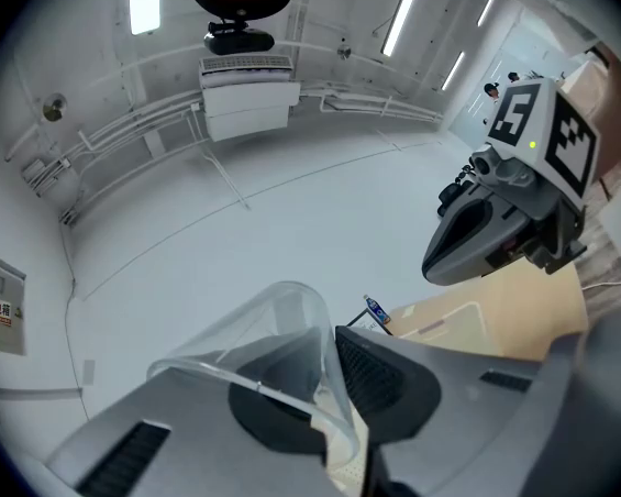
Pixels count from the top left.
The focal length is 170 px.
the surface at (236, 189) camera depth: 127 centimeters
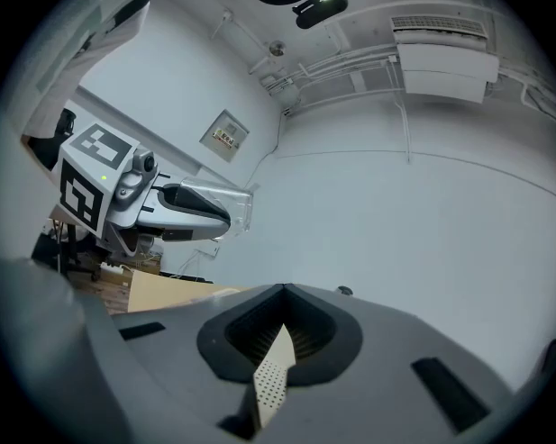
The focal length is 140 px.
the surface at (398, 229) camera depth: 70 centimeters
